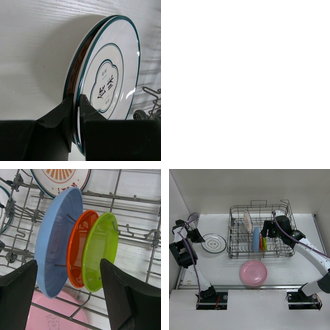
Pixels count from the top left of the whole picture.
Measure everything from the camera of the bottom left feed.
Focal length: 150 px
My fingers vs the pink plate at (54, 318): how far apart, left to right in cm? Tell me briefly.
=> Approximately 4.7 cm left.
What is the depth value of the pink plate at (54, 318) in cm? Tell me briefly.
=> The pink plate at (54, 318) sits about 39.7 cm away.
